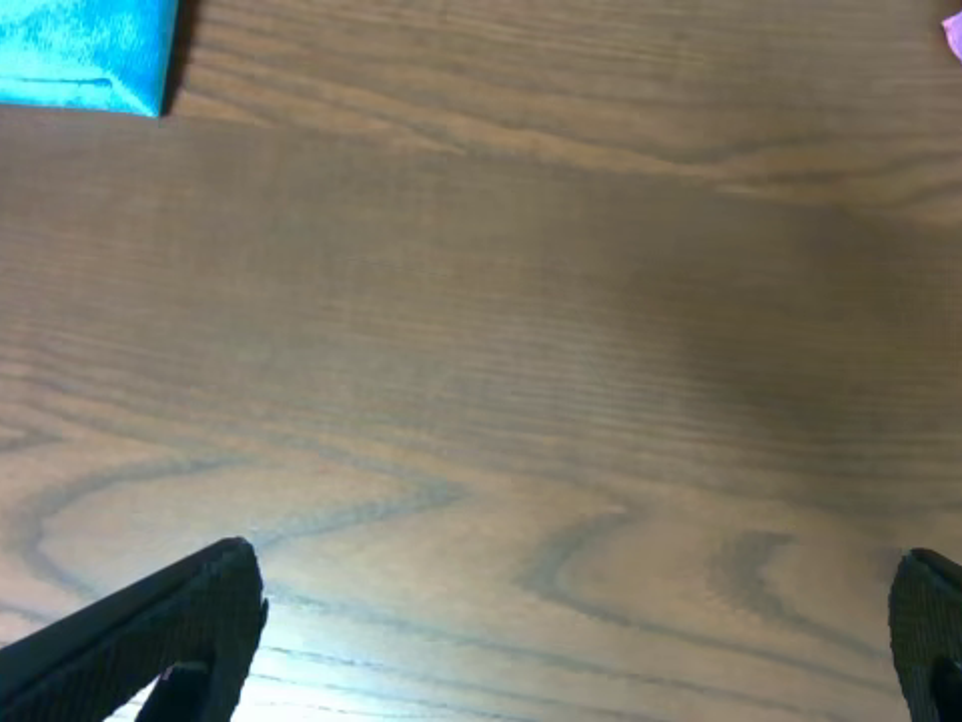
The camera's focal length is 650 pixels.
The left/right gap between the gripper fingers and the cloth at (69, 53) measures 255 mm left.
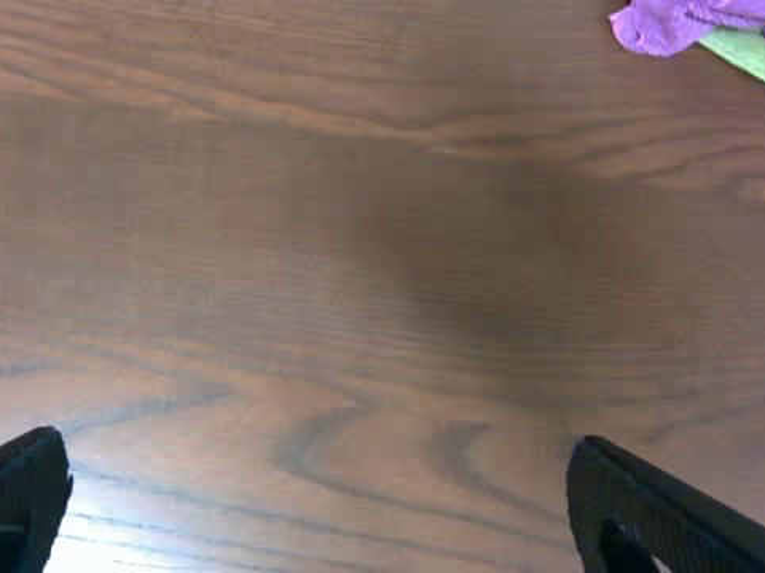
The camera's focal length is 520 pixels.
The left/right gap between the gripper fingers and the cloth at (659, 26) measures 254 mm right.
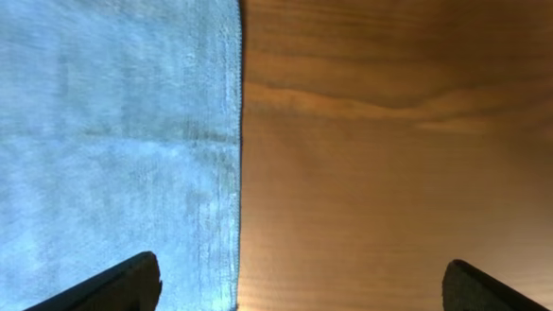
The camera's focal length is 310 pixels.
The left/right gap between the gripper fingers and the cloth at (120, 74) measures 136 mm left.
